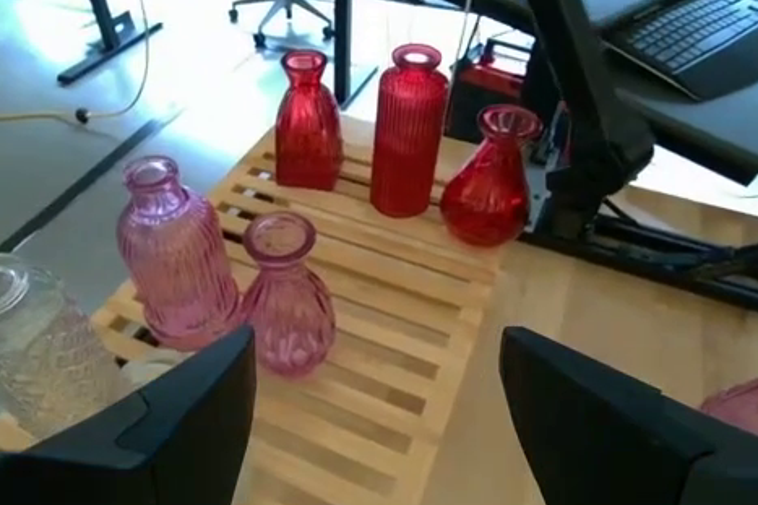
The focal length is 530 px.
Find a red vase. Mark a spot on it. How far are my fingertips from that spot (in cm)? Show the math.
Where the fingertips would meet: pixel (378, 346), depth ≈ 11.0 cm
Red vase: pixel (484, 200), depth ≈ 39.9 cm
Forward = object depth - fingertip depth = 39.9 - 11.0 = 28.9 cm
Right of the fingertips ≈ 10.8 cm
Down from the fingertips ≈ -6.0 cm
Total distance = √(forward² + right² + down²) = √(28.9² + 10.8² + (-6.0)²) = 31.4 cm
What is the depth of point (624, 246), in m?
0.627
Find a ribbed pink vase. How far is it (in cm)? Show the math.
Position in the image: (171, 241)
Opposite edges: (128, 268), (219, 234)
Span in pixels = √((219 - 128)² + (268 - 234)²) = 97 px
Real span ≈ 5.6 cm
Depth = focal length × real span / span in pixels = 530 × 5.6 / 97 = 30.6 cm
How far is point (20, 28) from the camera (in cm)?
306.3
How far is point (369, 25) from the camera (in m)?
2.888
